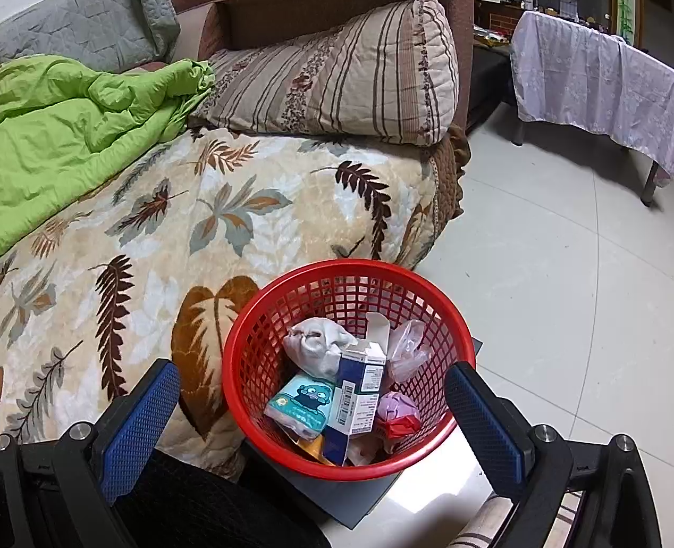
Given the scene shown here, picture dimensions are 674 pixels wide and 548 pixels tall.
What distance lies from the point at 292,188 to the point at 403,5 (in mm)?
444

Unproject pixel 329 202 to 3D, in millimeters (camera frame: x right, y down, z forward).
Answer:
(-9, -93, 420)

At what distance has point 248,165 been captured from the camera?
51.5 cm

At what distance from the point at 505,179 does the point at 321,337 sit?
128.9 cm

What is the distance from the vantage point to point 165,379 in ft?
0.312

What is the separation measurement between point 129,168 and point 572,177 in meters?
1.768

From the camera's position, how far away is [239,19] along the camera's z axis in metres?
0.732

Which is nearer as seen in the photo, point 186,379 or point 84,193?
point 186,379

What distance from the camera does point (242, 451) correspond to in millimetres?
350

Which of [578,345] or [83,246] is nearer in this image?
[83,246]

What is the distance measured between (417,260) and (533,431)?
0.568 m

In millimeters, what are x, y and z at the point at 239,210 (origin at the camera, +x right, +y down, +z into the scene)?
(-128, -84, 415)

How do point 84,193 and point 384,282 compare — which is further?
point 84,193

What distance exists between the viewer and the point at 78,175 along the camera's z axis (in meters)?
0.518

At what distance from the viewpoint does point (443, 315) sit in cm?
28.6

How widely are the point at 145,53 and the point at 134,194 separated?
0.643 m

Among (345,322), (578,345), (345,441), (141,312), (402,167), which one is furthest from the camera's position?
(578,345)

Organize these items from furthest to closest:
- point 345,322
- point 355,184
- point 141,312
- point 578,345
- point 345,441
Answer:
point 578,345 > point 355,184 > point 345,322 > point 141,312 > point 345,441

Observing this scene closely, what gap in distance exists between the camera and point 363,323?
1.151 ft

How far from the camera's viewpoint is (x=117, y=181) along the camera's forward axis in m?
0.552

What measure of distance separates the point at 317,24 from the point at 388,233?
1.964 feet

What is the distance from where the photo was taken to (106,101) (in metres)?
0.567

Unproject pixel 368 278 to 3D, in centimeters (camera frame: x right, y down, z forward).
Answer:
(3.1, 0.5, 33.0)
